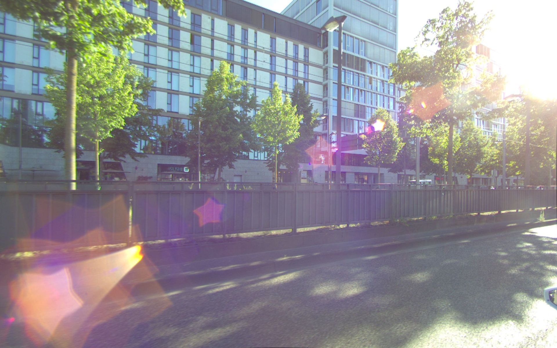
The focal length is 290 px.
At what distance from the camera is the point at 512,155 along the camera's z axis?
38098 millimetres

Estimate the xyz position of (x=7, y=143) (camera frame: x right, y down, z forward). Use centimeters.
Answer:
(-2931, -333, 3068)

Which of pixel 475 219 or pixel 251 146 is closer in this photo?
pixel 475 219

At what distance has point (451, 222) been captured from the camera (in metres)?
8.19

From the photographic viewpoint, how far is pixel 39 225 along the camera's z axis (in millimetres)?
3593

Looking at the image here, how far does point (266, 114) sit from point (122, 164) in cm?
2652

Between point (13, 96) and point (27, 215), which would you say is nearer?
point (27, 215)

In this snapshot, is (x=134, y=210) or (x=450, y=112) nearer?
(x=134, y=210)

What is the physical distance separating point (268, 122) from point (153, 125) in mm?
12415

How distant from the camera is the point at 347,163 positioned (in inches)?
2210

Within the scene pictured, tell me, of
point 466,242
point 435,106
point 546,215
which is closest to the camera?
point 466,242

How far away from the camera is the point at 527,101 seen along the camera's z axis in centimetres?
1420

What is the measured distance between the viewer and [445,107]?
817 cm

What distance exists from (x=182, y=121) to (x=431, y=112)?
41400 millimetres

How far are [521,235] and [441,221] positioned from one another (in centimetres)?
223

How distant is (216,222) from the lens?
4.83 m

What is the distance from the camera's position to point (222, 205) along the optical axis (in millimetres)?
4828

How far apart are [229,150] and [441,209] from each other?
2520cm

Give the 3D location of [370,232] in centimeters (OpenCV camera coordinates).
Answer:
(206, 123, 652)

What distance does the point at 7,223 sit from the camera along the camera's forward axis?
11.4ft

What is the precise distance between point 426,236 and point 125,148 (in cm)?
2440

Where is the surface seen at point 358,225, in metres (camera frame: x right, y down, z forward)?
(1.76, 1.07, 6.48)

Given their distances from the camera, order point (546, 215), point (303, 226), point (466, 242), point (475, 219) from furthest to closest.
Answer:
point (546, 215) → point (475, 219) → point (466, 242) → point (303, 226)
